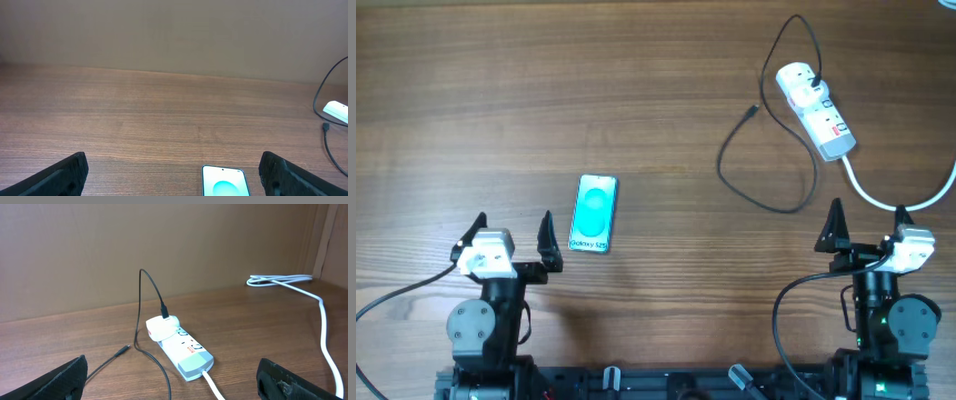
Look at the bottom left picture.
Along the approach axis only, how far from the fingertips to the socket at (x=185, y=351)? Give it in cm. approximately 19.5 cm
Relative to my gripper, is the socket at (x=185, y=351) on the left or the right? right
